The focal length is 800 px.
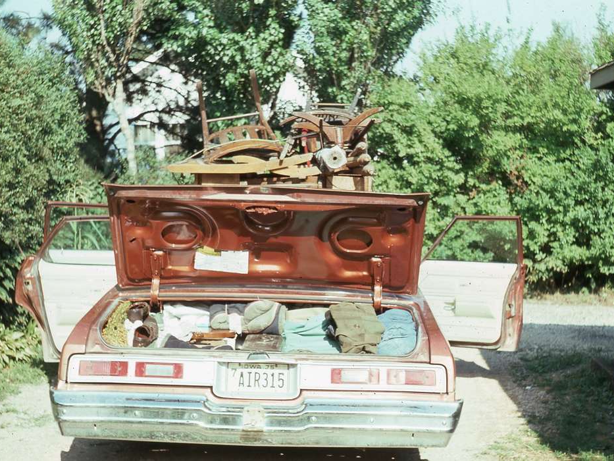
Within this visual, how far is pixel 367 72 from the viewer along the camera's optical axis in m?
13.8

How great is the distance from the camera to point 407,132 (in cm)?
1265

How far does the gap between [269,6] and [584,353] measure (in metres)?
7.92

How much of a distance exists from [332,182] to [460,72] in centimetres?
693

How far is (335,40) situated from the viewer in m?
13.6

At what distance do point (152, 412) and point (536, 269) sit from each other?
358 inches

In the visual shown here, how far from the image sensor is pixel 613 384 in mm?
6762

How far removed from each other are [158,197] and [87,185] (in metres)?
6.08

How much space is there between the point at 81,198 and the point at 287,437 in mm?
6713

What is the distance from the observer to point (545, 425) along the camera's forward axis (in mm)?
6167

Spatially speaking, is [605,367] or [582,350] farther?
[582,350]

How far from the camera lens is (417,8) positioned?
552 inches

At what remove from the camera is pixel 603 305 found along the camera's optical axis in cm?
1199

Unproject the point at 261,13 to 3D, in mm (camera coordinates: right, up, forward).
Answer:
(-768, 3665, 13580)

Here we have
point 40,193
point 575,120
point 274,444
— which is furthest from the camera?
point 575,120

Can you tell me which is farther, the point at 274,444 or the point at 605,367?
the point at 605,367

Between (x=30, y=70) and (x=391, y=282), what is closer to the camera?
(x=391, y=282)

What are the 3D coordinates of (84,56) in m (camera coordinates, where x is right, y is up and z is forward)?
(-3.70, 2.88, 13.34)

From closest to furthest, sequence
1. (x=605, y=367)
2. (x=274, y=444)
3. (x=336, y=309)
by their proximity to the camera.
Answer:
1. (x=274, y=444)
2. (x=336, y=309)
3. (x=605, y=367)

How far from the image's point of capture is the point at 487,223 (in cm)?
1251

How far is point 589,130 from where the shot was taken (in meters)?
12.3

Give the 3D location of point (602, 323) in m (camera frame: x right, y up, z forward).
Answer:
(3.85, -1.21, 10.51)

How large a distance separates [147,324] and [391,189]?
755 cm
